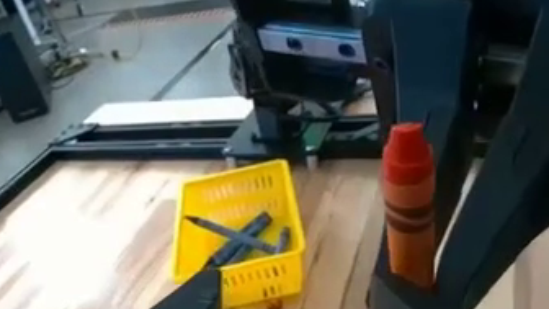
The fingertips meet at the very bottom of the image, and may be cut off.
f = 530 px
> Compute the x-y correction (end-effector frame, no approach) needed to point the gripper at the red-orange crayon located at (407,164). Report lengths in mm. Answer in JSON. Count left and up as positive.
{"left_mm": -15, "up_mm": 31}
